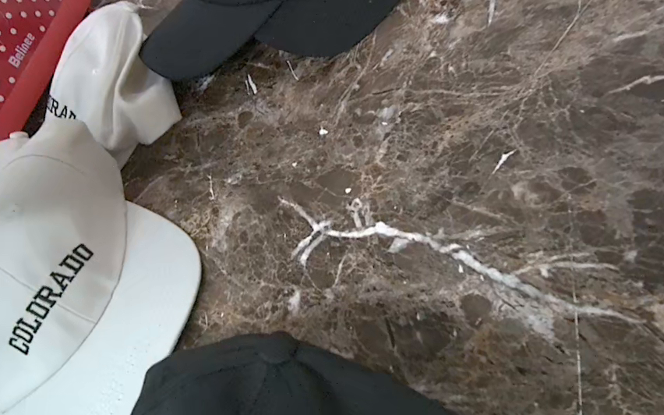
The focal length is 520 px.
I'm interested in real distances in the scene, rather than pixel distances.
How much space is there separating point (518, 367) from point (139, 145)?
15.11 inches

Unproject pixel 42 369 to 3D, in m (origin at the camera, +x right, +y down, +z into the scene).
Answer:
(-0.209, 0.107, 0.381)

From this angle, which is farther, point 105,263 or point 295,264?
point 105,263

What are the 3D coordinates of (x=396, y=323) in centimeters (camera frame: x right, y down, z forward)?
(3.6, 6.0, 30.1)

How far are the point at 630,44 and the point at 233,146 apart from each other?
0.290 meters

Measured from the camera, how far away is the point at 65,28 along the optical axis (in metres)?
0.634

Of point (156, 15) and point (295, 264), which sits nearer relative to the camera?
point (295, 264)

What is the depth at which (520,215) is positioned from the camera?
0.293m

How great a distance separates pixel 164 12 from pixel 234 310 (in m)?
0.384

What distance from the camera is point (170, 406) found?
0.788 ft

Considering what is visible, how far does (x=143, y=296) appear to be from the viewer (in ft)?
1.270

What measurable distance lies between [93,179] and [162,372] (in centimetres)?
19.0

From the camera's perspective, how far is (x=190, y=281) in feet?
1.244

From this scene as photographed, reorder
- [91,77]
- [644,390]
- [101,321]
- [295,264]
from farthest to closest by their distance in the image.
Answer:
[91,77], [101,321], [295,264], [644,390]

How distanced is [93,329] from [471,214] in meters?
0.280

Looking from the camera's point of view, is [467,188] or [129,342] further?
[129,342]

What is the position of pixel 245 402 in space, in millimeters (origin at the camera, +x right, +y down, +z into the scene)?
(-37, 77, 231)

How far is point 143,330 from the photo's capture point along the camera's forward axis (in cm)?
37.2

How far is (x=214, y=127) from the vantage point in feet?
1.488

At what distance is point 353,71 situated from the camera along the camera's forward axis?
15.88 inches

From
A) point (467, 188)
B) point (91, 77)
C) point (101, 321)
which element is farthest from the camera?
point (91, 77)

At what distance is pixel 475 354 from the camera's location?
27.4cm

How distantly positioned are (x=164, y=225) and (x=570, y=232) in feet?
0.970
